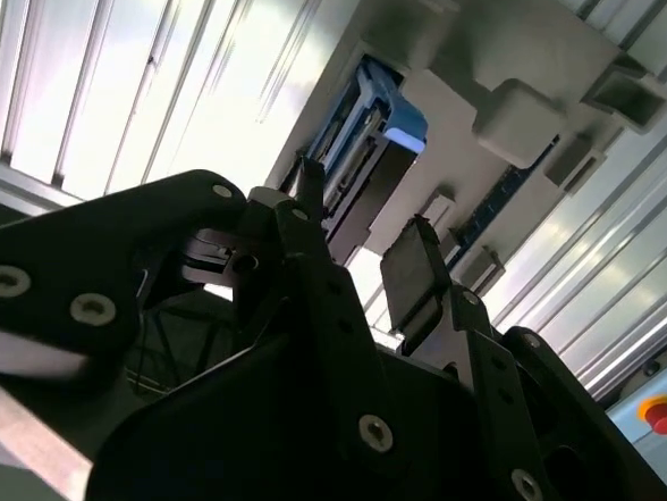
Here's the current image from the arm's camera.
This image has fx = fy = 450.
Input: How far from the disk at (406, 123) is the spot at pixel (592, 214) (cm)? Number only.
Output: 27.7
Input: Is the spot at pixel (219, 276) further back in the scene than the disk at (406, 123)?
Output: No
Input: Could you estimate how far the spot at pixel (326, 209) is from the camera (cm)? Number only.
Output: 19.7
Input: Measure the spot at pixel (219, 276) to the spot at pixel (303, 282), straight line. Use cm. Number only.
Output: 2.9
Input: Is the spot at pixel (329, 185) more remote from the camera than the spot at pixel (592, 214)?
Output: No
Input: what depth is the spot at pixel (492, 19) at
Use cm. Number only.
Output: 29.1
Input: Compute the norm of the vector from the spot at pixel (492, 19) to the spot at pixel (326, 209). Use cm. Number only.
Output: 19.6
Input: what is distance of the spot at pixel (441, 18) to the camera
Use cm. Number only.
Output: 29.1
